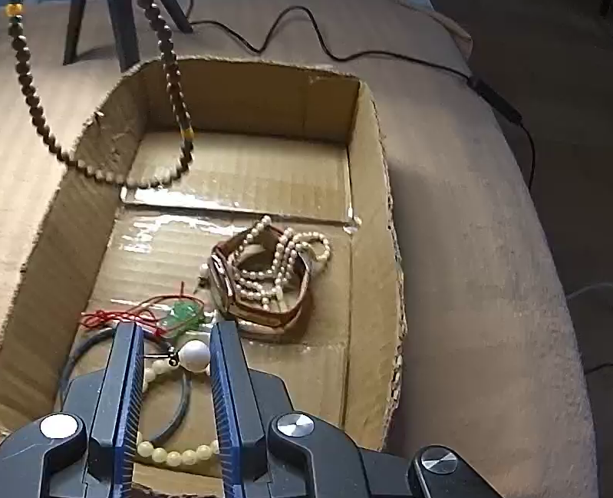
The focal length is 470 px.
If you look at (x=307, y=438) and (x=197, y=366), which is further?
(x=197, y=366)

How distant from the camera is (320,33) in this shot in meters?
0.446

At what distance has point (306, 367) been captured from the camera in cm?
25.1

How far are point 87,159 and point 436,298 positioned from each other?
0.232 m

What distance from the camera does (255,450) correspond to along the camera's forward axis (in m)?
0.075

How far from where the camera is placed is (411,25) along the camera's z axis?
48.4 cm

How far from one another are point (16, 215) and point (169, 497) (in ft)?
0.780

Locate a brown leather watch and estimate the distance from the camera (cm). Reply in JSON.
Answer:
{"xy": [267, 276], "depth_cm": 27.5}

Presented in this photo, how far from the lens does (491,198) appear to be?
0.348 m

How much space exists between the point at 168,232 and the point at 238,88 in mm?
114

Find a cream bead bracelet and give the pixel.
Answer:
(179, 453)

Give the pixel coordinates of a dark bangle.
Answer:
[182, 407]

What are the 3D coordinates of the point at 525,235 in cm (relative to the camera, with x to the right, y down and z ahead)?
(17.0, -0.7, 33.4)

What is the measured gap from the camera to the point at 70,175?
0.785ft

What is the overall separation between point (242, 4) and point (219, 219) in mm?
303

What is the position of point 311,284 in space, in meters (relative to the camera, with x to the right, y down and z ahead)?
(0.003, 0.021, 0.281)

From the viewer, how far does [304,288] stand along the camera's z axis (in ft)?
0.852

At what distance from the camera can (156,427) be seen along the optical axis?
0.726 feet

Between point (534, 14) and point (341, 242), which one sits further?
point (534, 14)

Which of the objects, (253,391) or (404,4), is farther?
(404,4)

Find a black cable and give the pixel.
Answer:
[416, 61]
